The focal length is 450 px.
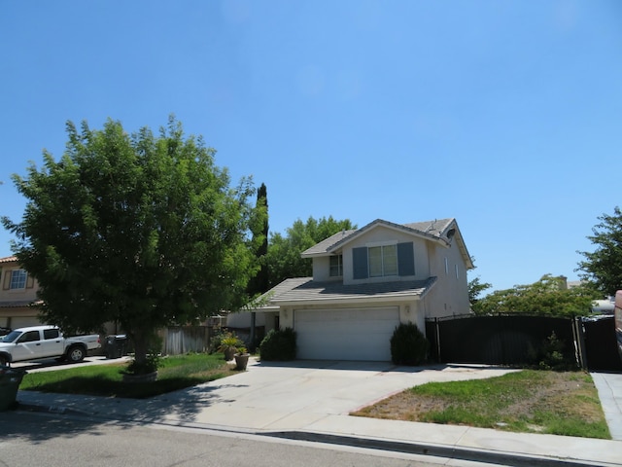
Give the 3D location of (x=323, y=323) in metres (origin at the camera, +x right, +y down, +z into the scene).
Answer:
(0.56, 4.14, 20.64)

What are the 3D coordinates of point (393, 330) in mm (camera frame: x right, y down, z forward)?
(3481, 4099, 18984)

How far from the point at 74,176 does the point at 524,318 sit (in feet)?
51.8

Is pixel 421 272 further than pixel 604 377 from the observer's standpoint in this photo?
Yes

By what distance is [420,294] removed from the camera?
59.2ft

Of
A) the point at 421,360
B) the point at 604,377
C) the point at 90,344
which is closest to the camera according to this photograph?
the point at 604,377

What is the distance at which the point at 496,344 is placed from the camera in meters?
17.4

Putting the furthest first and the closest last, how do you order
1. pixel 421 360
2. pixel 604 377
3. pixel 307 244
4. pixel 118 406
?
pixel 307 244
pixel 421 360
pixel 604 377
pixel 118 406

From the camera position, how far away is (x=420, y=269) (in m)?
20.4

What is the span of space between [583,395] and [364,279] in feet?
38.5

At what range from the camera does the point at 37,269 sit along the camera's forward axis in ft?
38.3

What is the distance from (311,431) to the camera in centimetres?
793

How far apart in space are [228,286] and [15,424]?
5.99m

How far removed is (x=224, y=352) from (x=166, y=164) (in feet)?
36.0

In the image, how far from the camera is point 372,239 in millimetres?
21719

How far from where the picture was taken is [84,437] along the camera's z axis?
26.5ft

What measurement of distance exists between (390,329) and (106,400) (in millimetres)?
11432

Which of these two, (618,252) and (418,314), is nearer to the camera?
(418,314)

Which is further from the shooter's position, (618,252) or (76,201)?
(618,252)

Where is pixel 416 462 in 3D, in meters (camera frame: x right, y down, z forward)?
(1.51, 3.28, 6.41)

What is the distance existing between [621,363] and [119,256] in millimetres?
15937

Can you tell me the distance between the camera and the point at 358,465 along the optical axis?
623 cm

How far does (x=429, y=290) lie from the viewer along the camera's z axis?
19094 millimetres
